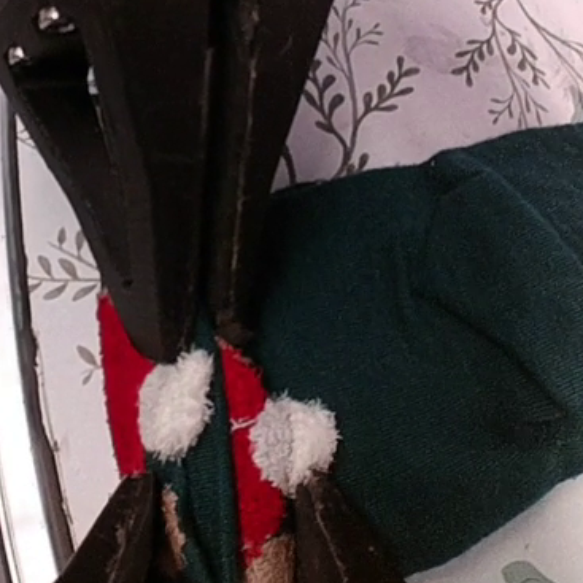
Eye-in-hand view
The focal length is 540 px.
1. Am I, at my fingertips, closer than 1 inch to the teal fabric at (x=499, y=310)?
no
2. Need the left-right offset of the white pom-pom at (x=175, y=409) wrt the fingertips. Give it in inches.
left 0.3 inches
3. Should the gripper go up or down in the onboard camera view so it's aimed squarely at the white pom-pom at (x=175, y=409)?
up
